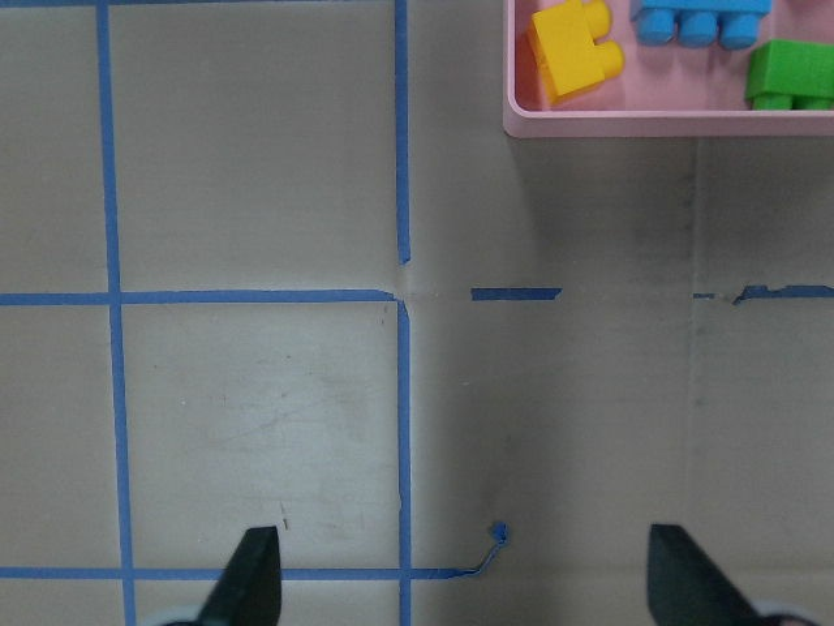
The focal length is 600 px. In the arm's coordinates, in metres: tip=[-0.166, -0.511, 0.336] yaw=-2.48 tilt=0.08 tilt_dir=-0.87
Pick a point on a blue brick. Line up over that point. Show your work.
Blue brick: at (701, 20)
Where the gripper would land: (440, 369)
Offset right in the picture ~ 0.198 m
Offset up in the picture ~ 0.261 m
Picture right, in the arm's axes = (cos(yaw), sin(yaw)) = (cos(-2.48), sin(-2.48)) = (-0.789, -0.614)
Picture up, in the arm's axes = (-sin(yaw), cos(yaw)) = (0.614, -0.789)
Move = offset right * picture right + offset up * picture up = 0.198 * (-0.789, -0.614) + 0.261 * (0.614, -0.789) = (0.004, -0.328) m
Target = tip + move = (-0.166, -0.511) + (0.004, -0.328) = (-0.162, -0.839) m
Distance to move = sqrt(0.004**2 + (-0.328)**2) = 0.328 m
Already lined up (within 0.02 m)? 0.328 >= 0.02, so no
